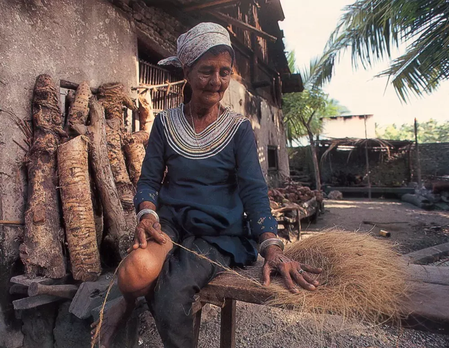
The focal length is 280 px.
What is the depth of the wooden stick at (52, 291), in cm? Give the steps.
Endpoints: (27, 289), (76, 291)
True size: about 35.2 cm
Apparent size = sqrt((76 - 27)^2 + (291 - 289)^2) = 49 px
Distance = focal length * true size / apparent size = 280 * 35.2 / 49 = 201.1 cm
